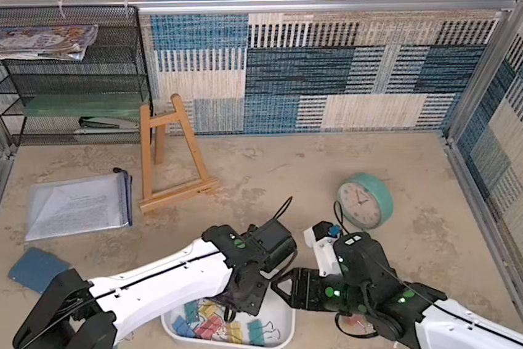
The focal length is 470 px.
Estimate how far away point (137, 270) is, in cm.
53.7
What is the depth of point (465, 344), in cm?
53.3
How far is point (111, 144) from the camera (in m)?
1.211
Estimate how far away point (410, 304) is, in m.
0.623
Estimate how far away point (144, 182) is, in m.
1.025
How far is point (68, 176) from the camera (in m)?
1.159
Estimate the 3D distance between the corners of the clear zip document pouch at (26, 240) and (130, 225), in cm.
23.2
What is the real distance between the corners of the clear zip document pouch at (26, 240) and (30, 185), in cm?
15.3
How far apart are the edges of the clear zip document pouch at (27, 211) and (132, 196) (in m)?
0.247
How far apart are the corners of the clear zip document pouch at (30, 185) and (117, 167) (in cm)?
21.0
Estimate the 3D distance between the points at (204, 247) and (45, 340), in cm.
21.4
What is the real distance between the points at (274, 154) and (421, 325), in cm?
66.4
